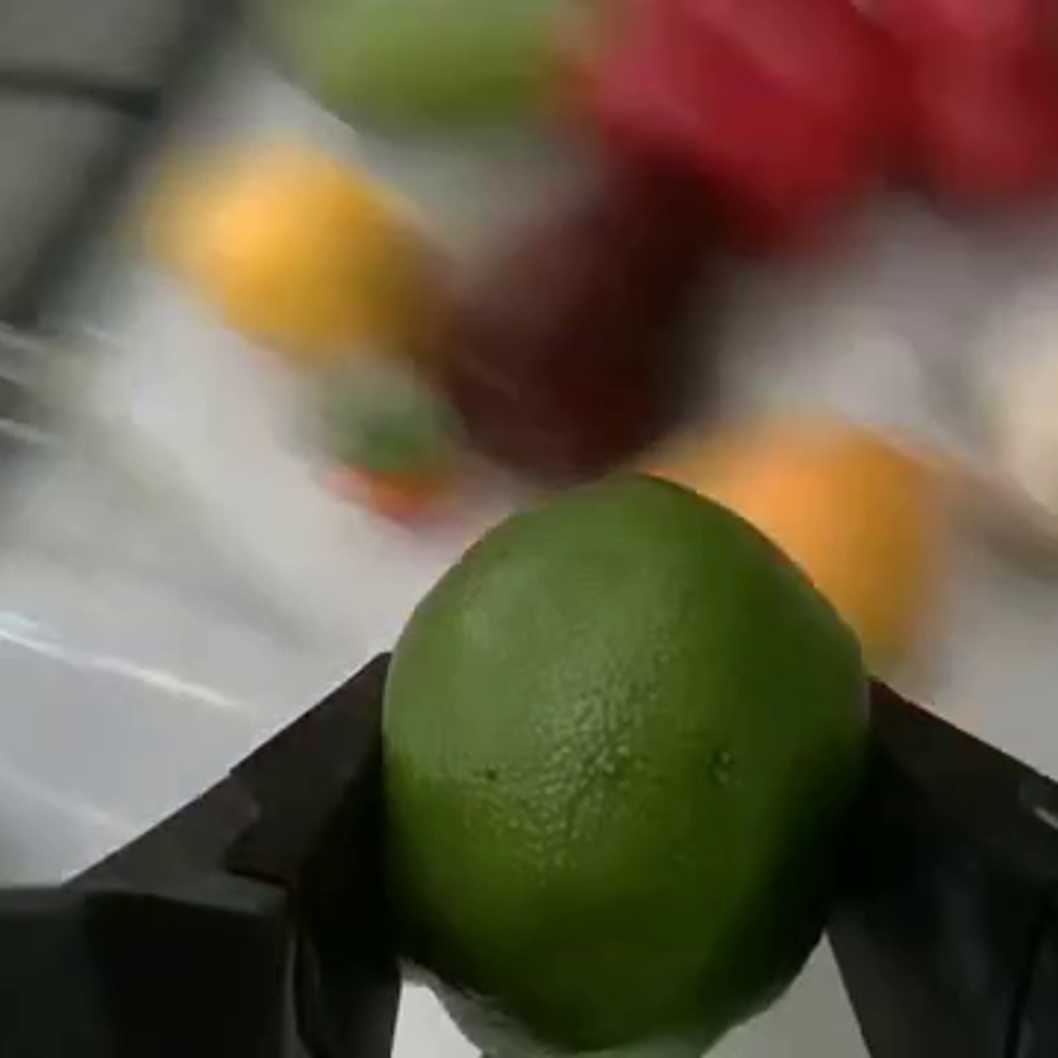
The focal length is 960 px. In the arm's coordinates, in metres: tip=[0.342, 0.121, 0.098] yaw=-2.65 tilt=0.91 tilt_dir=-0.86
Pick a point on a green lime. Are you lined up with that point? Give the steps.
Green lime: pixel (618, 759)
Going straight down, the gripper lands at: (605, 706)
Offset right in the image ~ 0.007 m
Offset up in the image ~ -0.017 m
Image right, in the arm's axes = (cos(yaw), sin(yaw)) = (cos(-2.65), sin(-2.65)) = (-0.882, -0.472)
Image up, in the arm's axes = (-sin(yaw), cos(yaw)) = (0.472, -0.882)
Move = offset right * image right + offset up * image up = 0.007 * (-0.882, -0.472) + (-0.017) * (0.472, -0.882) = (-0.014, 0.012) m
Target = tip + move = (0.342, 0.121) + (-0.014, 0.012) = (0.328, 0.133) m
Length of the move = sqrt((-0.014)**2 + 0.012**2) = 0.018 m
Lined up (within 0.02 m)? 0.018 < 0.02, so yes
